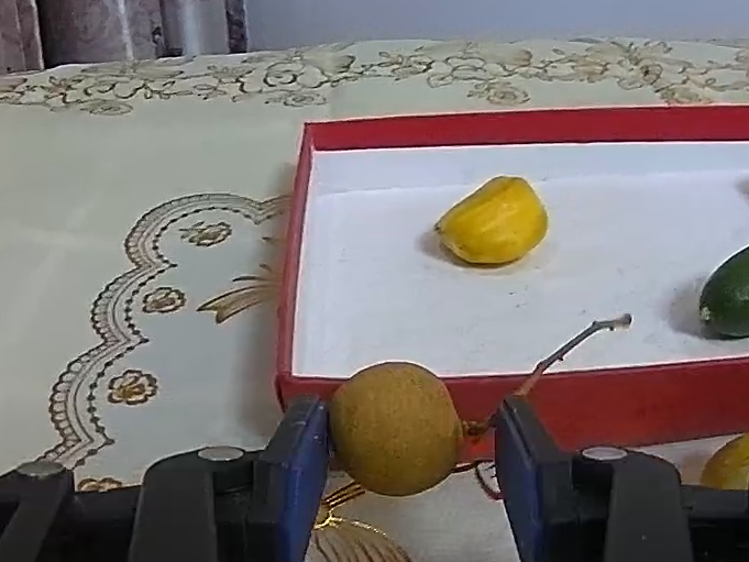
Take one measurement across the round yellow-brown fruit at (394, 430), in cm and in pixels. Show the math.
Real span ≈ 2.6 cm
Edges: (367, 367), (420, 491)
Apparent span = √((420 - 367)² + (491 - 367)²) = 135 px
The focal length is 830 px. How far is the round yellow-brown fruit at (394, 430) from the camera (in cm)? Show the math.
Depth = focal length · real span / apparent span = 830 · 2.6 / 135 = 16.0 cm
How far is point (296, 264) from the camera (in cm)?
26.5
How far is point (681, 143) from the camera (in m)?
0.386
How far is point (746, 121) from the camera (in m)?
0.387
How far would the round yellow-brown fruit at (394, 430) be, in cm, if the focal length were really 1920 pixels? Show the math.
Depth = focal length · real span / apparent span = 1920 · 2.6 / 135 = 37.0 cm
